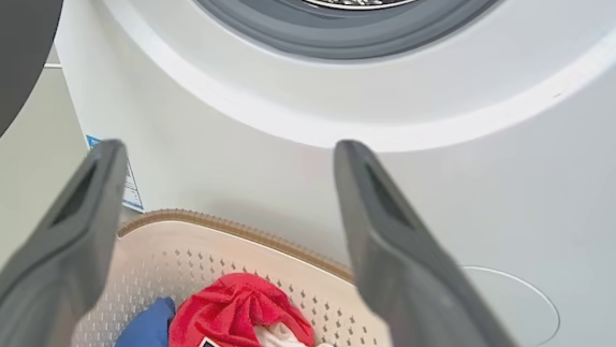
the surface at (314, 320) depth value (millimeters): 549
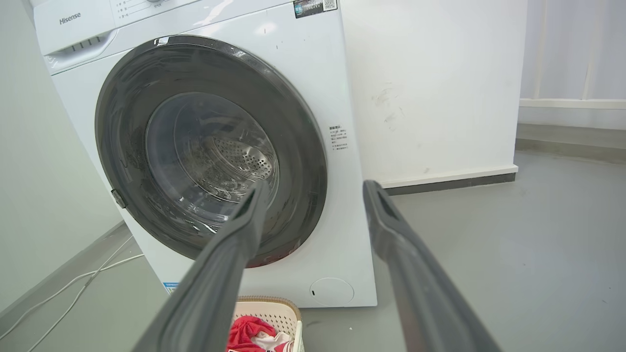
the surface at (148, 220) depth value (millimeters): 552
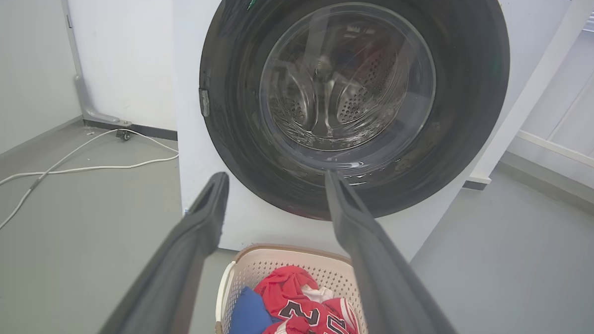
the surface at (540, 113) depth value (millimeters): 1433
